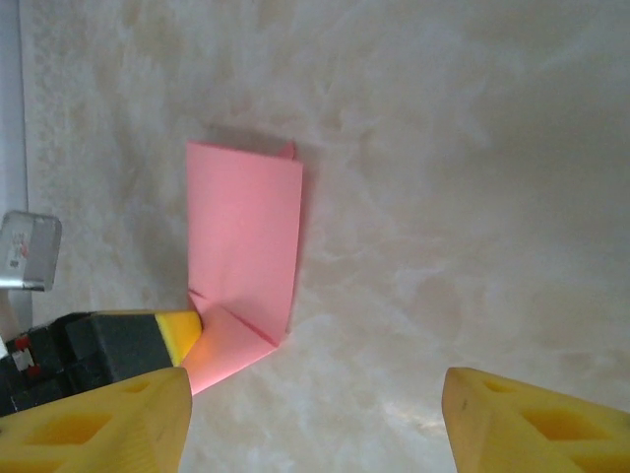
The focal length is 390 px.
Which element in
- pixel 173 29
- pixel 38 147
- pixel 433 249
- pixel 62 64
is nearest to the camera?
pixel 433 249

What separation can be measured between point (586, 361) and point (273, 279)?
144mm

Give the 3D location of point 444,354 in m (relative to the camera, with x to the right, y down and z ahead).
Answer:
(0.052, 0.045, 0.155)

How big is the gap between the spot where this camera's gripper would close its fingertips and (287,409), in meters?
0.137

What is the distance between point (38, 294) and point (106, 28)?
0.389 meters

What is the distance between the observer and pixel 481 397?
0.074m

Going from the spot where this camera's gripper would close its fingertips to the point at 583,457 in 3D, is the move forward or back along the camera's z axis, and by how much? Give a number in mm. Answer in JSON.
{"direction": "back", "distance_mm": 37}

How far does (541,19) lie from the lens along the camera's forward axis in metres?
0.127

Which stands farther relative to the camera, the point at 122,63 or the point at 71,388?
the point at 122,63

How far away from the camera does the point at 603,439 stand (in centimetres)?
6.1

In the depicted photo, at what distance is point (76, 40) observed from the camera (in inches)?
15.98

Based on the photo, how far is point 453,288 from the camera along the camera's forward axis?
151mm

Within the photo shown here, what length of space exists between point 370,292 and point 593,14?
0.125 metres

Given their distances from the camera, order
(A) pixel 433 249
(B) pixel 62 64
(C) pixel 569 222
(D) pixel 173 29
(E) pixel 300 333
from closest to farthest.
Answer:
(C) pixel 569 222
(A) pixel 433 249
(E) pixel 300 333
(D) pixel 173 29
(B) pixel 62 64

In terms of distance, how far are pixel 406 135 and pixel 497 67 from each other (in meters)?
0.041

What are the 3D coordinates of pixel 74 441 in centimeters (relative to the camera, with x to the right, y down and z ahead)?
(-4.5, 3.7, 7.1)

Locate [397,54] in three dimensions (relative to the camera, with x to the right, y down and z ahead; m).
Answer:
(0.035, -0.078, 0.162)

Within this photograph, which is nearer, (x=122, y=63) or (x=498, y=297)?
(x=498, y=297)

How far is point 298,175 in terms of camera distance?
0.194 metres

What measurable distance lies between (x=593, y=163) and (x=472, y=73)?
2.07 inches

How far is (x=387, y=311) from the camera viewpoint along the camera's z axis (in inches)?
6.74

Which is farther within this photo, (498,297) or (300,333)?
(300,333)

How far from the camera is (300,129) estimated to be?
0.657 ft

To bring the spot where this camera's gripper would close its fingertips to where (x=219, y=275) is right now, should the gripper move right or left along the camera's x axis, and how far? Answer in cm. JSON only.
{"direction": "left", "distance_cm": 6.1}

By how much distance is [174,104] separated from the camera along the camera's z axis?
28.1 centimetres

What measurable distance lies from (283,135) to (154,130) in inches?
5.81

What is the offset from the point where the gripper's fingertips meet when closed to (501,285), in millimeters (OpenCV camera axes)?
(67, -19, 46)
